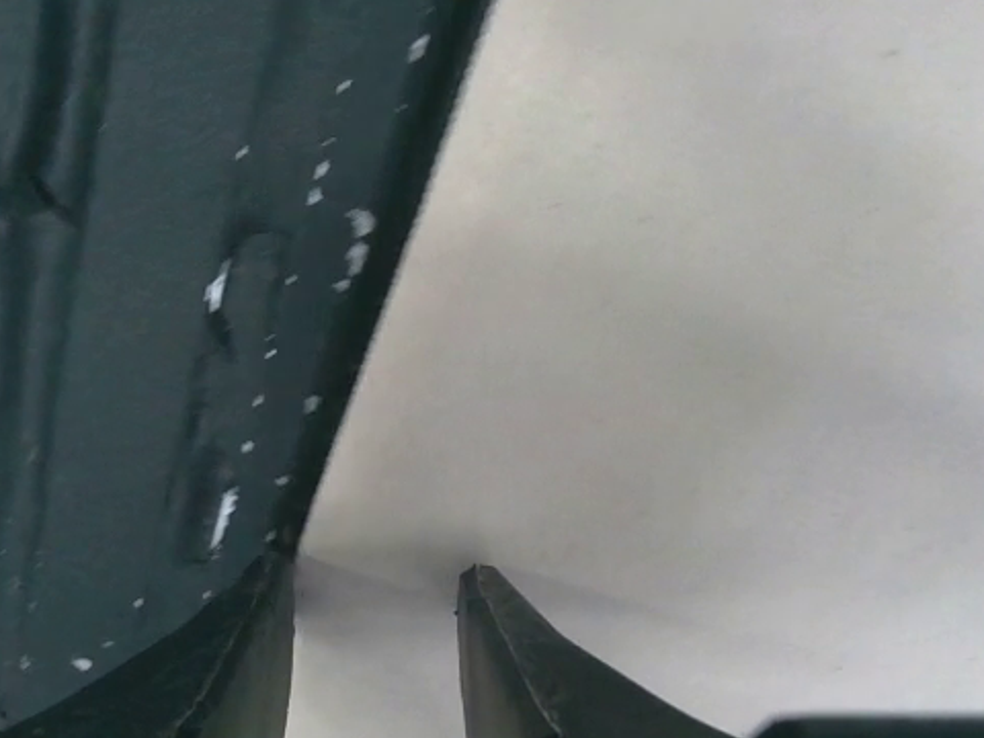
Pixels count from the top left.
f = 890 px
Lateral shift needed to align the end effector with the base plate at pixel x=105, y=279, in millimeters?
left 37 millimeters
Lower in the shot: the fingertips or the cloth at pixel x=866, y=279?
the fingertips
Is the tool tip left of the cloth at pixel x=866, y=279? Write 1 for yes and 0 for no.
1
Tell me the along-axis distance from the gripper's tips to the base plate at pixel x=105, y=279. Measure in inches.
about 0.8 inches
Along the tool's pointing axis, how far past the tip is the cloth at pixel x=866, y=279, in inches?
about 0.6 inches
